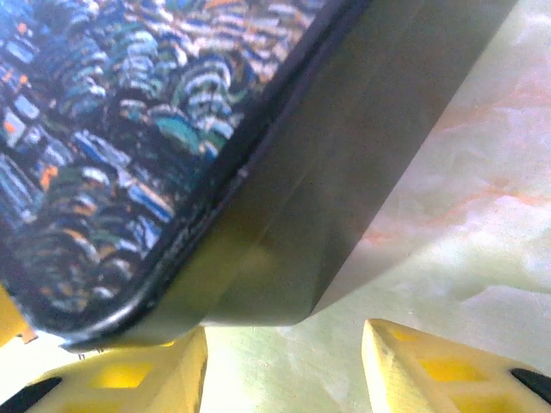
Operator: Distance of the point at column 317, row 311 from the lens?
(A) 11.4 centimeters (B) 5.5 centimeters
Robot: A
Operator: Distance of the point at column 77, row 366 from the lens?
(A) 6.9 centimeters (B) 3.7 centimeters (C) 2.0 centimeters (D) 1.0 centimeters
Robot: A
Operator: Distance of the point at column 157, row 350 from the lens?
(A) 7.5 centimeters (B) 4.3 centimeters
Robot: A
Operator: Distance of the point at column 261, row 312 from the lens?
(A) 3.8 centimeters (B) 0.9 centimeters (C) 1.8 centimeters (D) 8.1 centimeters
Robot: D
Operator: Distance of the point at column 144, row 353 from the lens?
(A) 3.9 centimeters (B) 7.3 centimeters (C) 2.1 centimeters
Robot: B
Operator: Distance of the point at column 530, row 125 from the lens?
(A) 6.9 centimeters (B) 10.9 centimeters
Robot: B
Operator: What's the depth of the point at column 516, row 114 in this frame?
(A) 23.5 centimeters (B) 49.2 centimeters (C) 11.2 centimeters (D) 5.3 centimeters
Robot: C
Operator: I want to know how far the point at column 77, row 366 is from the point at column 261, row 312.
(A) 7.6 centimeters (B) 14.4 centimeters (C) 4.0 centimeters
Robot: C
